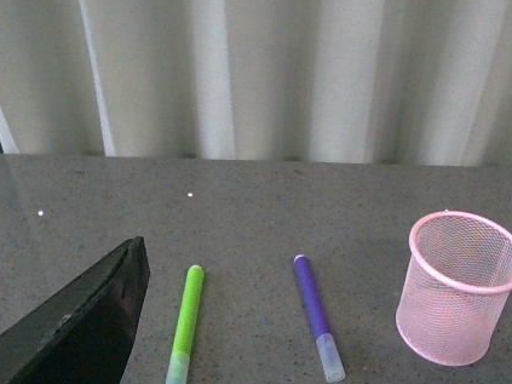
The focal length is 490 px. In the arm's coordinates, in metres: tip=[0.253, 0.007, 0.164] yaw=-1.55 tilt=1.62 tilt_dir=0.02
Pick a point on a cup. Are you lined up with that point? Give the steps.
Cup: at (459, 286)
Where the gripper would land if it went straight down: below the image
Error right in the image: about 0.114 m
Error up in the image: about 0.182 m
Image right, in the arm's axes = (cos(yaw), sin(yaw)) = (cos(-1.55), sin(-1.55)) = (0.021, -1.000)
Image up, in the arm's axes = (-sin(yaw), cos(yaw)) = (1.000, 0.021)
Move = error right * image right + error up * image up = 0.114 * (0.021, -1.000) + 0.182 * (1.000, 0.021) = (0.184, -0.110) m
New position = tip + move = (0.253, 0.007) + (0.184, -0.110) = (0.437, -0.103) m
Length of the move = sqrt(0.184^2 + (-0.110)^2) = 0.214 m
Lined up (within 0.02 m)? 0.214 >= 0.02, so no
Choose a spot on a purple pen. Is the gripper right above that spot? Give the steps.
Purple pen: at (317, 315)
Where the gripper would land if it went straight down: below the image
Error right in the image: about 0.020 m
Error up in the image: about 0.231 m
Image right, in the arm's axes = (cos(yaw), sin(yaw)) = (cos(-1.55), sin(-1.55)) = (0.021, -1.000)
Image up, in the arm's axes = (-sin(yaw), cos(yaw)) = (1.000, 0.021)
Move = error right * image right + error up * image up = 0.020 * (0.021, -1.000) + 0.231 * (1.000, 0.021) = (0.231, -0.015) m
New position = tip + move = (0.253, 0.007) + (0.231, -0.015) = (0.484, -0.008) m
Length of the move = sqrt(0.231^2 + (-0.015)^2) = 0.231 m
Lined up (within 0.02 m)? 0.231 >= 0.02, so no
